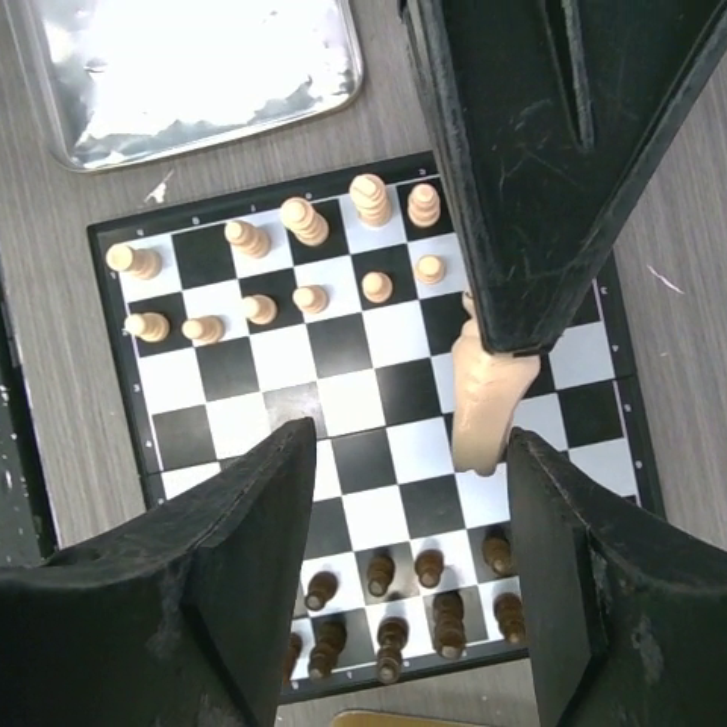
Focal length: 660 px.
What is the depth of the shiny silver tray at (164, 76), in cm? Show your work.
Actual span ≈ 18.9 cm
Opposite edges: (31, 85), (359, 85)
Span in pixels = 359 - 31 = 328 px
Distance = focal length · actual span / span in pixels = 660 · 18.9 / 328 = 38.0 cm
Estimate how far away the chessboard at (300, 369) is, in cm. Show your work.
Actual span ≈ 28.1 cm
Opposite edges: (263, 188), (366, 686)
Span in pixels = √((366 - 263)² + (686 - 188)²) = 509 px
Distance = focal length · actual span / span in pixels = 660 · 28.1 / 509 = 36.4 cm
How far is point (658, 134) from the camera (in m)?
0.110
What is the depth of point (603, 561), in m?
0.073
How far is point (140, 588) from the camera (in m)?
0.057
